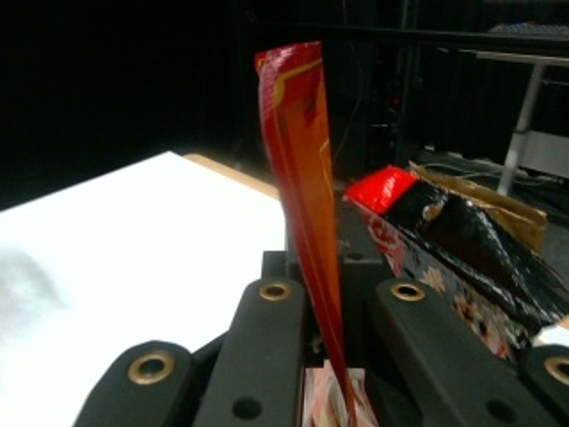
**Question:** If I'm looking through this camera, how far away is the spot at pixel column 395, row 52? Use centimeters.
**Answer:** 202.2 centimeters.

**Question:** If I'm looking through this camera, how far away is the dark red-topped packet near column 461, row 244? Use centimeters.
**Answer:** 17.4 centimeters.

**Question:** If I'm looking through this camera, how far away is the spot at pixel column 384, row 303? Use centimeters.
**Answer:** 7.0 centimeters.

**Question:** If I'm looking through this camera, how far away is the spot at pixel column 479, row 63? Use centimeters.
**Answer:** 190.0 centimeters.

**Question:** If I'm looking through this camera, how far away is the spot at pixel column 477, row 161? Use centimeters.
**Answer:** 212.3 centimeters.

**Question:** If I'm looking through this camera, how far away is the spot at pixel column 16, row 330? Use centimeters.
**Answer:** 40.7 centimeters.

